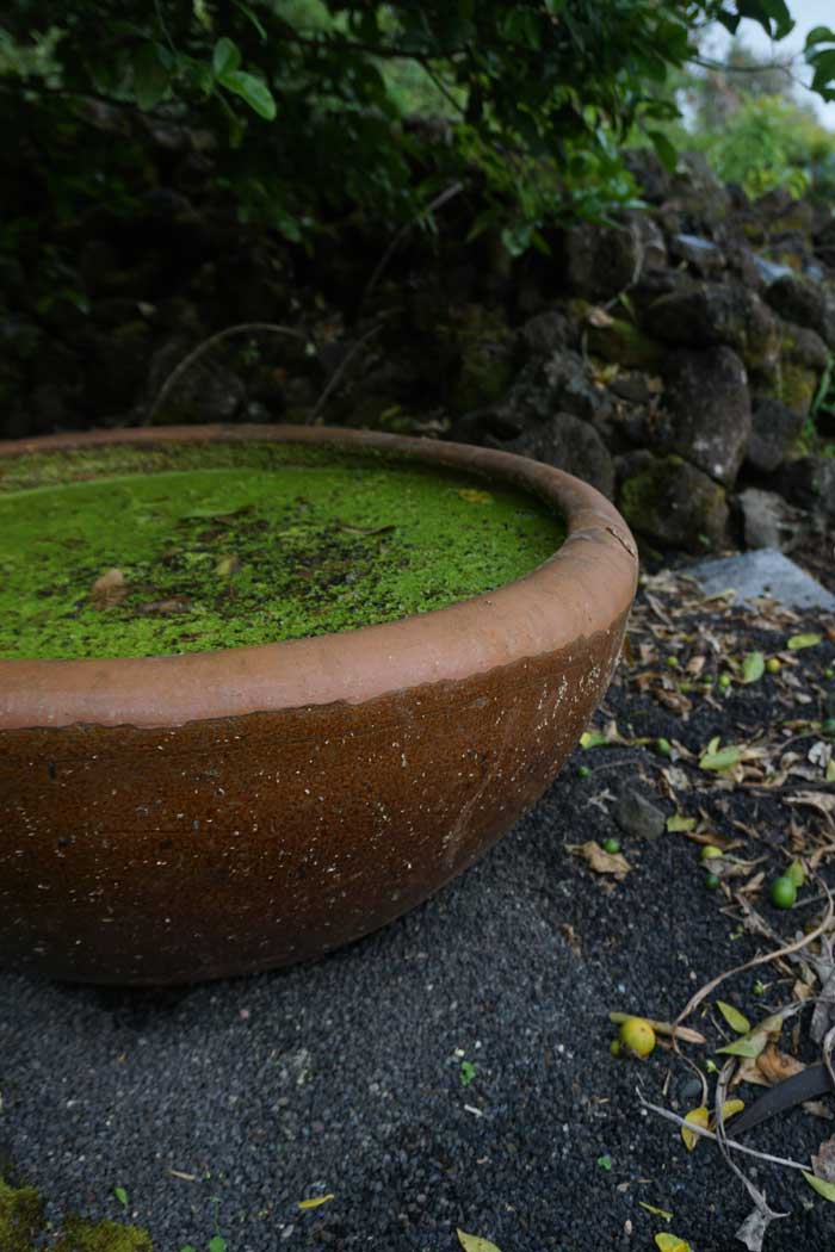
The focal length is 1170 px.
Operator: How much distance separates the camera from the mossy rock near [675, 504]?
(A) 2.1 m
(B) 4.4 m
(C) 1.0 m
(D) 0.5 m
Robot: A
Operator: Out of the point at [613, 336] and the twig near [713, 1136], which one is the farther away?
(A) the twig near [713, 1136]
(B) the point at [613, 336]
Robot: B
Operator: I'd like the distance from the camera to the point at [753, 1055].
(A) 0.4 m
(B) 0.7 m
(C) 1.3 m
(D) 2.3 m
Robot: C
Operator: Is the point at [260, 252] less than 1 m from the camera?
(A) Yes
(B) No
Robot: B
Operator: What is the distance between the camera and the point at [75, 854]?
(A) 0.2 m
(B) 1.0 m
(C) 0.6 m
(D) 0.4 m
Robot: B
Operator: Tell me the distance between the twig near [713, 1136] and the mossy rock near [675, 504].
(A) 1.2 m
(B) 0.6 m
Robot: A
